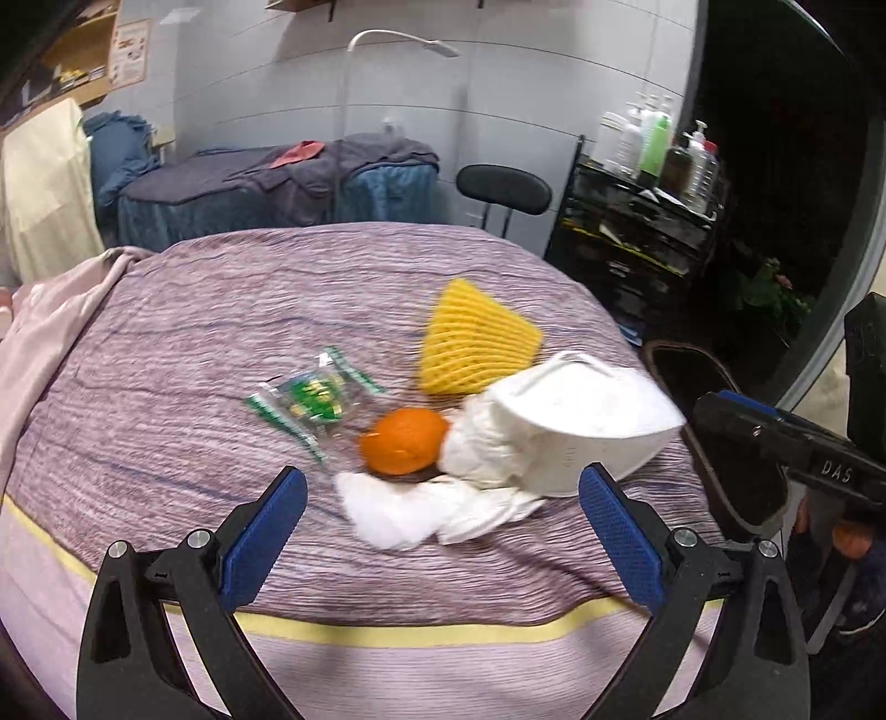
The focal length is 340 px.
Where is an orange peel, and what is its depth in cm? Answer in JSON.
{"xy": [405, 440], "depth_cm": 20.6}
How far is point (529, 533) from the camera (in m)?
0.177
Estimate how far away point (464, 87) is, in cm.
89.9
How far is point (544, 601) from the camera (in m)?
0.136
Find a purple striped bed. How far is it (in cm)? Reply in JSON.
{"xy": [221, 332], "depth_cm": 26.0}
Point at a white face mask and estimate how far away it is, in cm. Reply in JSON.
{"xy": [587, 421], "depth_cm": 17.1}
